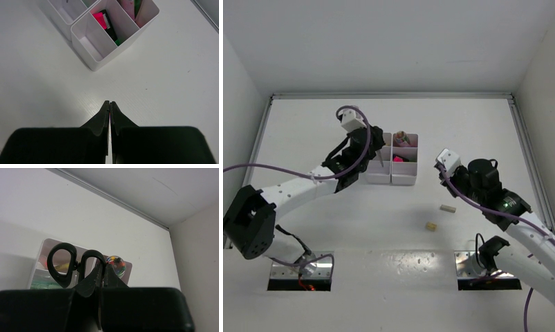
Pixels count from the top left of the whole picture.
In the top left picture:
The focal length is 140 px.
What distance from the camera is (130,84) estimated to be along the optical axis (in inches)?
14.02

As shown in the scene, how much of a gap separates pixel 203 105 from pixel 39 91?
0.452 m

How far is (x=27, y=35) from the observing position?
0.314 m

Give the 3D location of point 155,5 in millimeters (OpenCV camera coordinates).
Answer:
(83, -151, 256)

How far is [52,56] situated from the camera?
31.9cm

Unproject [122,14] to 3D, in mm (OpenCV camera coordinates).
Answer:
(21, -140, 270)

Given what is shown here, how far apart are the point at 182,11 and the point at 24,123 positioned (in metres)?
0.566

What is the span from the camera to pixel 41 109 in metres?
0.291

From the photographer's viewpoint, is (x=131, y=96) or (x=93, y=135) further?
(x=131, y=96)

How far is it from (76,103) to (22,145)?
0.289 meters

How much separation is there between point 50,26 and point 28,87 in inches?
6.28

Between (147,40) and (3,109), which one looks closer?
(3,109)

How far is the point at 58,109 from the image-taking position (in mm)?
300

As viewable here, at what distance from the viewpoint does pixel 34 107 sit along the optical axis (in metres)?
0.289

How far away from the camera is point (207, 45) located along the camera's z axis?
0.457 m

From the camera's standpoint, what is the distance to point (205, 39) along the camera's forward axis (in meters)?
0.460

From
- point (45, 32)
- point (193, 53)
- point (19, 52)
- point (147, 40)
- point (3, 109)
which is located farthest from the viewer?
point (193, 53)

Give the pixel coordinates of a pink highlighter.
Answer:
(99, 16)
